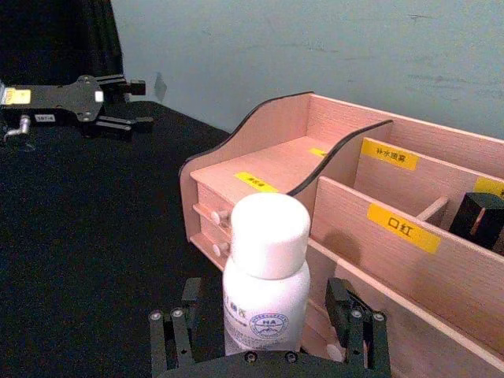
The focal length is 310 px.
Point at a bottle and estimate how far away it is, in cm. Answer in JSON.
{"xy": [266, 273], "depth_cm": 13.3}
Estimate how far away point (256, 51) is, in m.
0.526
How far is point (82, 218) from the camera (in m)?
0.378
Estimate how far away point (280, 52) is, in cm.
48.9
